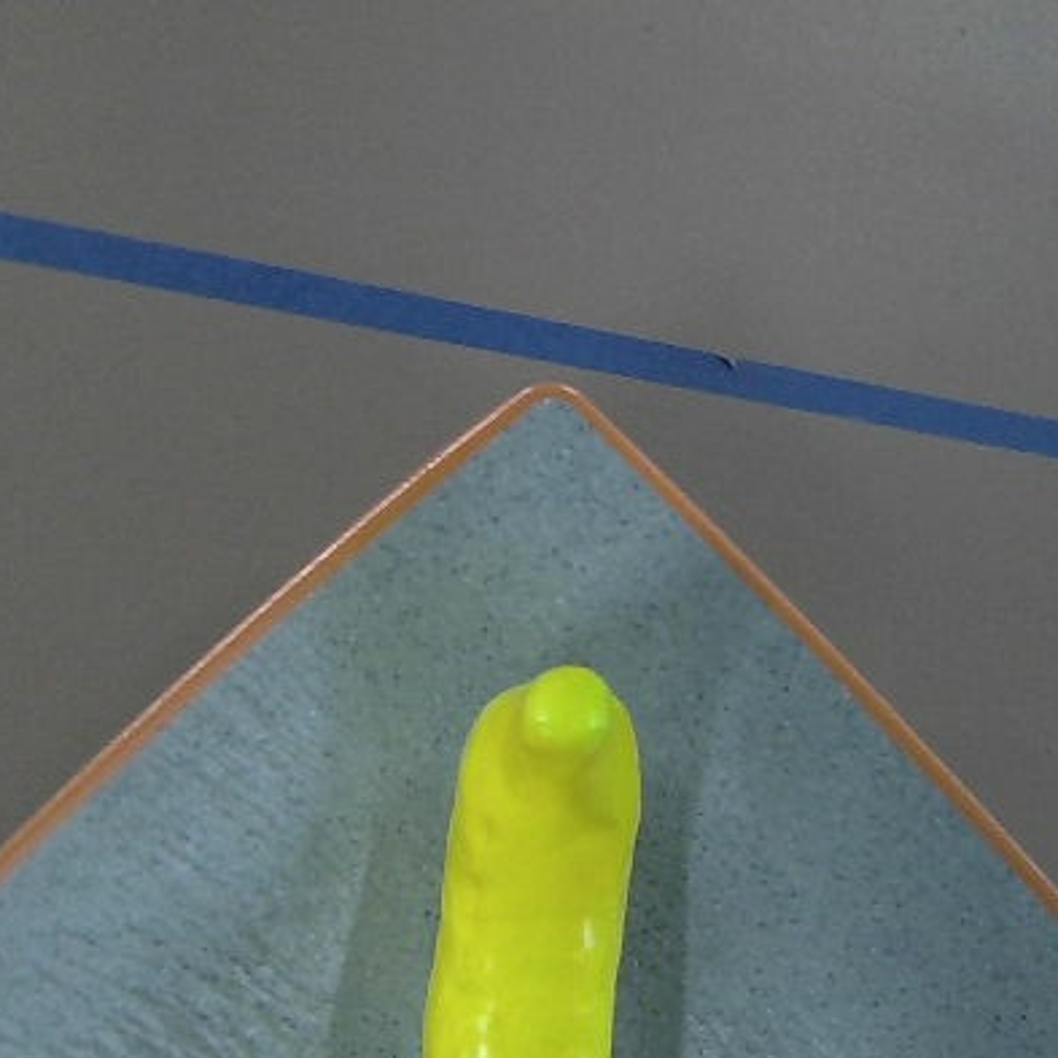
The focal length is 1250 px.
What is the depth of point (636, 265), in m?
0.307
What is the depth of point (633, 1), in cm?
31.0
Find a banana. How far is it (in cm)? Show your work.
Location: (547, 784)
Edge pixels: (438, 940), (617, 959)
Span in pixels = sqrt((617 - 438)^2 + (959 - 940)^2) = 180 px
Actual span ≈ 3.3 cm
Depth = focal length * actual span / span in pixels = 1250 * 3.3 / 180 = 22.9 cm
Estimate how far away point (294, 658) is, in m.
0.228
